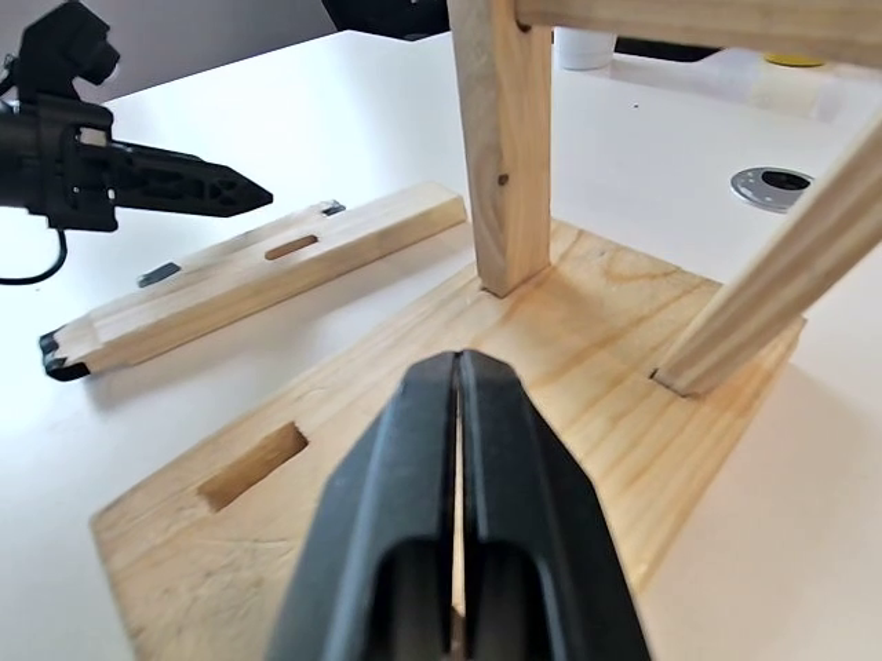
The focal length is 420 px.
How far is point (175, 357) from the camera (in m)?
0.220
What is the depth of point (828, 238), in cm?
9.5
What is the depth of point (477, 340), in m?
0.173
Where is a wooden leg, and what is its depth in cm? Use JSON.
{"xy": [503, 55], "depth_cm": 13.8}
